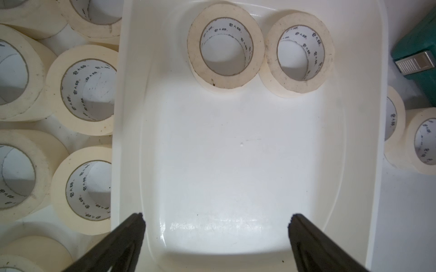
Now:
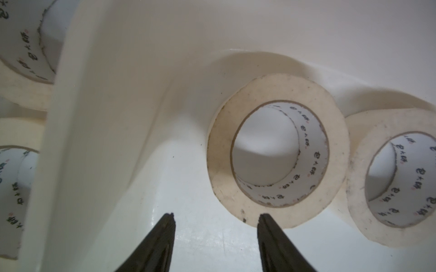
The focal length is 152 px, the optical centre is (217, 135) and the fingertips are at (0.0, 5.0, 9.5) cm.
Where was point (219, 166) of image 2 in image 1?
[194, 56]
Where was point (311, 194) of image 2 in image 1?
[248, 66]
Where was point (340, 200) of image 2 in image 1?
[267, 70]
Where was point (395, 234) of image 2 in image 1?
[302, 84]
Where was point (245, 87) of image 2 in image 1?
[201, 13]
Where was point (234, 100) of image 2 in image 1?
[196, 20]
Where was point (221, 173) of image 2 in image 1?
[196, 59]
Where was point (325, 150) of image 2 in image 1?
[250, 41]
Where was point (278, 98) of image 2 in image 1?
[219, 16]
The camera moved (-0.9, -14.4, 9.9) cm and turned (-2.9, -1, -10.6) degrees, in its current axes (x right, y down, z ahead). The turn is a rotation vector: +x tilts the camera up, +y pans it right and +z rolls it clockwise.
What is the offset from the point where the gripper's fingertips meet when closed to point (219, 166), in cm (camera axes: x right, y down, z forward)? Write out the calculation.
Match in image 1: (194, 56)
Lens distortion: small, but non-square pixels can throw off triangulation
Estimated depth ≈ 11.6 cm
Right of the camera ≈ 0.1 cm
Down from the camera ≈ 2.2 cm
From the fingertips = (right, down, depth) − fingertips = (0.1, 2.2, 11.6) − (0.0, 5.0, 9.5) = (0.1, -2.8, 2.1) cm
Between the fingers? no
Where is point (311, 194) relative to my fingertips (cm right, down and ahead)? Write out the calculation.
Match in image 1: (248, 66)
Lens distortion: small
Corrected for the turn = (248, 66) rotated by (2.9, 1, 10.6) degrees = (265, 64)
Shift in y = 64 − 194 = -130 px
Pixels from centre = 64 − 135 = -71 px
Depth = (focal length × move down − pixels from centre × move ahead) ÷ shift = (152 × (-14.4) − (-71) × 9.9) ÷ (-130) = (-2188.8 − (-702.9)) ÷ (-130) = -1485.9 ÷ (-130) = 11.4 cm
Right of the camera ≈ 7.0 cm
Down from the camera ≈ 4.2 cm
From the fingertips = (right, down, depth) − fingertips = (7.0, 4.2, 11.4) − (0.0, 5.0, 9.5) = (7.0, -0.8, 1.9) cm
Between the fingers? no
